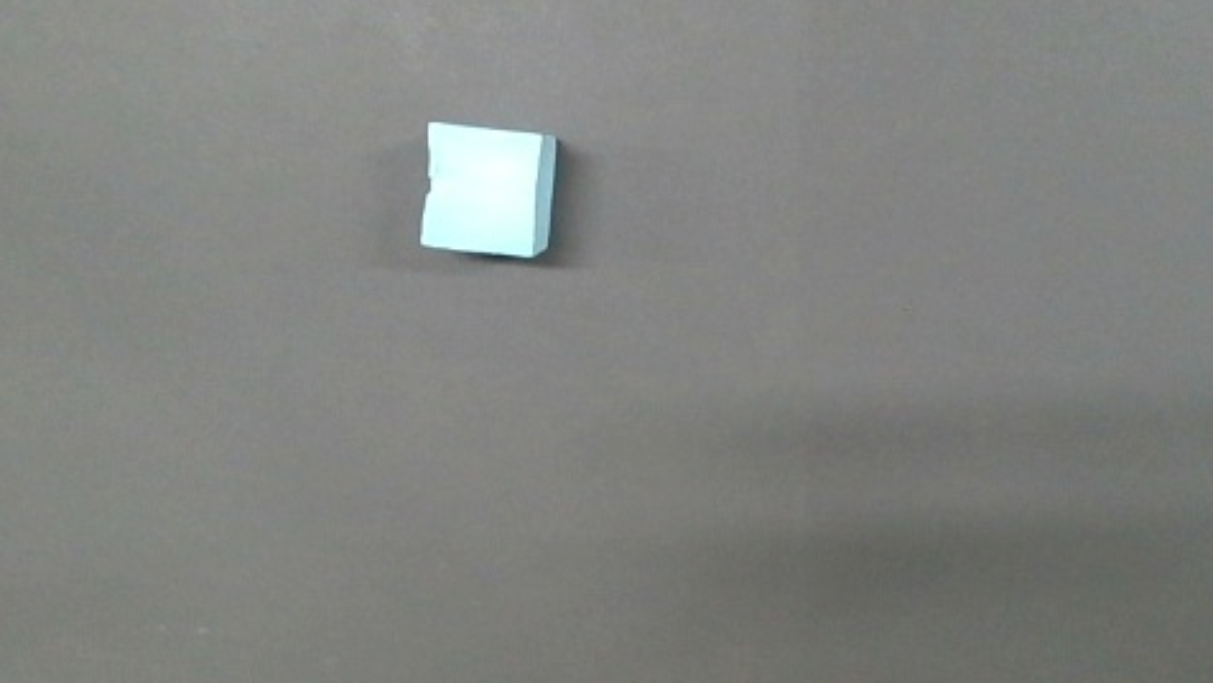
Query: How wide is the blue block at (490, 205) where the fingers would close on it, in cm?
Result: 6.1 cm.
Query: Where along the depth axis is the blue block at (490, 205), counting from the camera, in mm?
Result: 509 mm.
